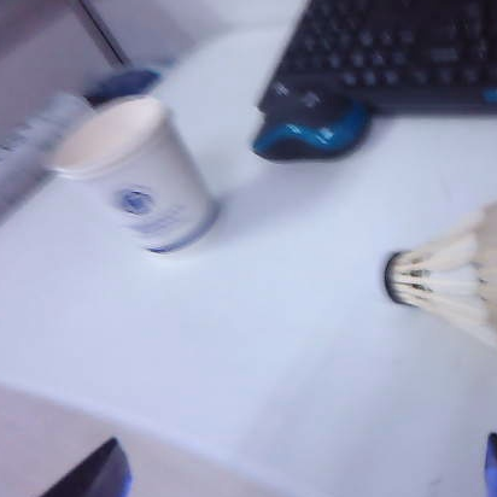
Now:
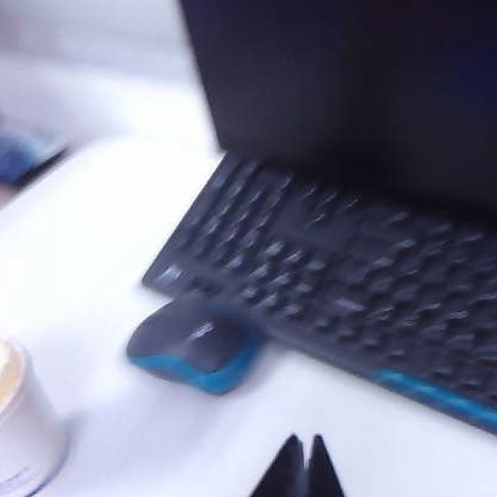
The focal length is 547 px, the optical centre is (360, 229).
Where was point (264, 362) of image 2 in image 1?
[375, 131]
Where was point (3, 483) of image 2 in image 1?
[163, 219]
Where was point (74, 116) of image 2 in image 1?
[184, 30]
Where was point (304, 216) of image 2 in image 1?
[390, 7]
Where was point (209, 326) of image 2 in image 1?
[318, 99]
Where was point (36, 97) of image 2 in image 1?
[151, 23]
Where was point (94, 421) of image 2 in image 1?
[237, 201]
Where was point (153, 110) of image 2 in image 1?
out of view
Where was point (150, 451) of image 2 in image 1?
[286, 207]
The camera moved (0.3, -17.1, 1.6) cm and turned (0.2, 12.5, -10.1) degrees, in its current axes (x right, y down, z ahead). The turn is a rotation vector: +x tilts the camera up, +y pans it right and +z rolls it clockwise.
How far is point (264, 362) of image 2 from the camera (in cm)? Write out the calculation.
Match in image 1: (375, 131)
Lens distortion: small
Without the rotation = (375, 131) rotated by (-0.2, -12.5, 10.1) degrees = (272, 125)
Shift in y = 125 − 362 = -237 px
Pixels from centre = 125 − 229 = -104 px
Depth = (focal length × move down − pixels from centre × move ahead) / shift = (547 × (-17.1) − (-104) × 1.6) / (-237) = (-9353.7 − (-166.4)) / (-237) = -9187.3 / (-237) = 38.8 cm
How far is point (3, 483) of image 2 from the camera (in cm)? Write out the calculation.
Match in image 1: (163, 219)
Lens distortion: small
Without the rotation = (163, 219) rotated by (-0.2, -12.5, 10.1) degrees = (20, 170)
Shift in y = 170 − 483 = -313 px
Pixels from centre = 170 − 229 = -59 px
Depth = (focal length × move down − pixels from centre × move ahead) / shift = (547 × (-17.1) − (-59) × 1.6) / (-313) = (-9353.7 − (-94.4)) / (-313) = -9259.3 / (-313) = 29.6 cm
